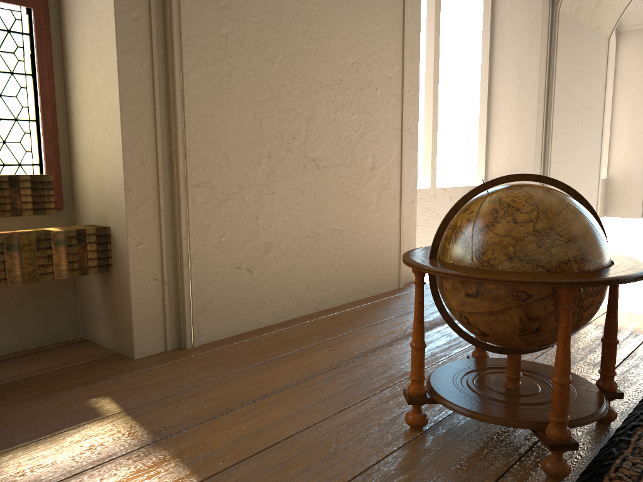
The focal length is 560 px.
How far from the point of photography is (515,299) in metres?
2.69

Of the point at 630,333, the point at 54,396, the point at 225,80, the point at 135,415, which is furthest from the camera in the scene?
the point at 630,333

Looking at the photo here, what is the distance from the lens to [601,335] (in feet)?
16.1

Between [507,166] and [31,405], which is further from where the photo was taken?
[507,166]

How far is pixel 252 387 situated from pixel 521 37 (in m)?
8.63

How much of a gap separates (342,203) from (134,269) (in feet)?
7.95

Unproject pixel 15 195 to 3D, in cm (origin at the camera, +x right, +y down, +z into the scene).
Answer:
(-211, -39, 384)

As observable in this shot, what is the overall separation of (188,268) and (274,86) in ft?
6.04

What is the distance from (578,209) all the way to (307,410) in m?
1.92

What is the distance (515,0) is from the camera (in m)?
9.81

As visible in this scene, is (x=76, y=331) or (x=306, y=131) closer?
(x=76, y=331)

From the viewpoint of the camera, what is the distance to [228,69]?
4653 mm

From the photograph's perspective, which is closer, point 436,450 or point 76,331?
point 436,450

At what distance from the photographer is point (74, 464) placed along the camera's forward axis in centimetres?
282

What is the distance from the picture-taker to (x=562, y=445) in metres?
2.59

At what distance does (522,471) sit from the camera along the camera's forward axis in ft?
8.97

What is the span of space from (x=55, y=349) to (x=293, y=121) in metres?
2.89

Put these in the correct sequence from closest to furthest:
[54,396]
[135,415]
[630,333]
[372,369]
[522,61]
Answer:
[135,415], [54,396], [372,369], [630,333], [522,61]

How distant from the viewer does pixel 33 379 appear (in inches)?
156

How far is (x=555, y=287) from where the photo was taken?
264cm

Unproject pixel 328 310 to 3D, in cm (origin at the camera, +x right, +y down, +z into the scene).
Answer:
(7, 61, 581)

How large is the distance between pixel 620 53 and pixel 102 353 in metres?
16.5

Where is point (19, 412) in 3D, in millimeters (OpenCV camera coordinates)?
(-1851, 985, 3416)
